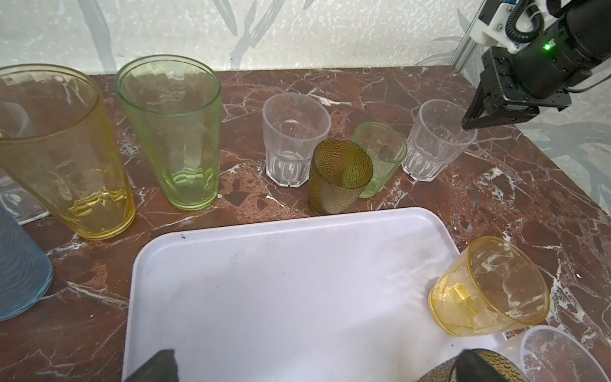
- Where along the depth axis is the spot at pixel [5, 276], counting from the camera, in inches? Use a full sentence.
- Measured from the camera, the spot at pixel [5, 276] is 8.6 inches away.
- Please report the distance between the lens and the spot at pixel [294, 100]. (in inches) Use a full sentence.
- The spot at pixel [294, 100] appears at a camera distance of 14.5 inches.
- What distance is there between the spot at pixel [96, 349] and the spot at pixel [311, 368], in inches? Use a full sentence.
- Between the spot at pixel [96, 349] and the spot at pixel [311, 368], the distance is 7.5 inches.
- Which is closer to where the photo was taken from, the spot at pixel [66, 266] or the spot at pixel [608, 335]? Use a full sentence.
- Of the spot at pixel [66, 266] and the spot at pixel [608, 335], the one in front from the camera's view is the spot at pixel [66, 266].
- Depth estimate for the spot at pixel [96, 349], please. (in inches) Use a full sentence.
- From where the picture was taken, the spot at pixel [96, 349] is about 9.5 inches away.
- Please estimate how far the spot at pixel [608, 335] lies from the spot at pixel [294, 100]. (in inches) Use a full sentence.
- The vector from the spot at pixel [608, 335] to the spot at pixel [294, 100] has a length of 20.1 inches.
